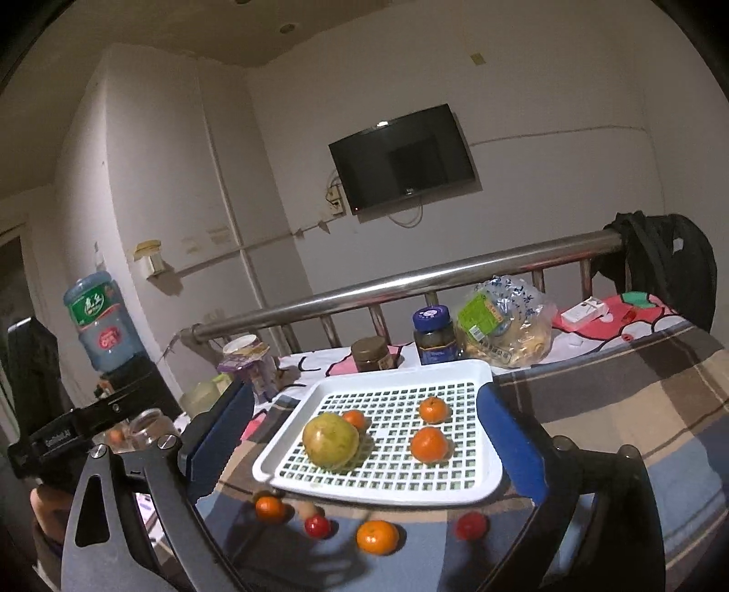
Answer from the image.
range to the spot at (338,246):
181.3cm.
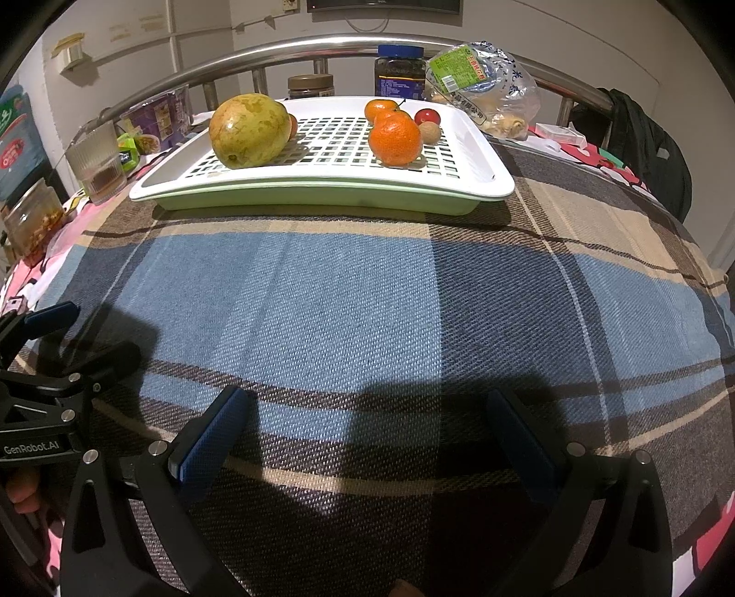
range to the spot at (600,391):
10.5cm.
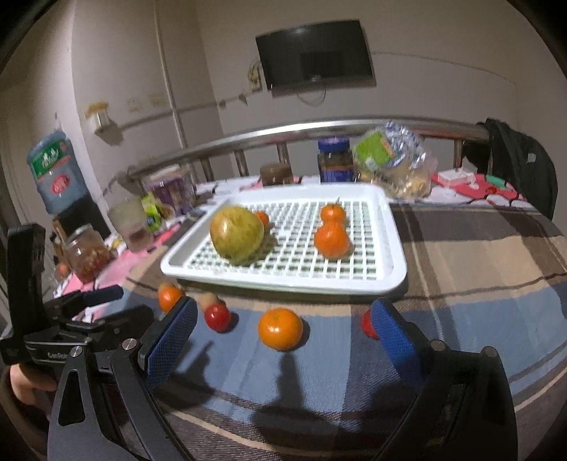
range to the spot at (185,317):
9.4cm.
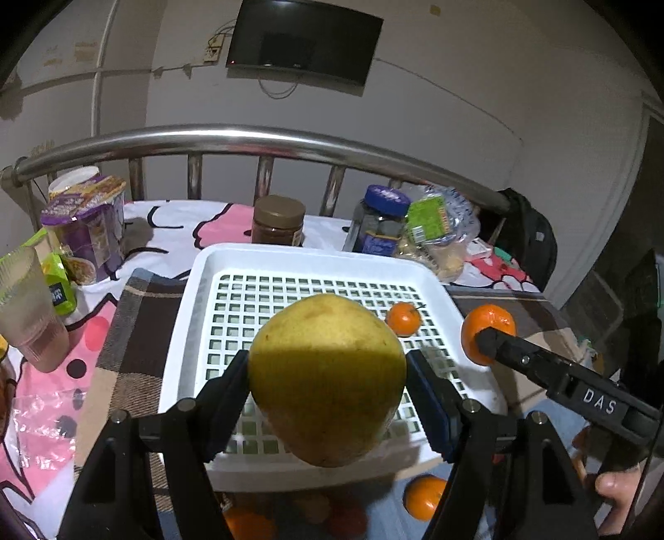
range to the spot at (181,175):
127.0cm.
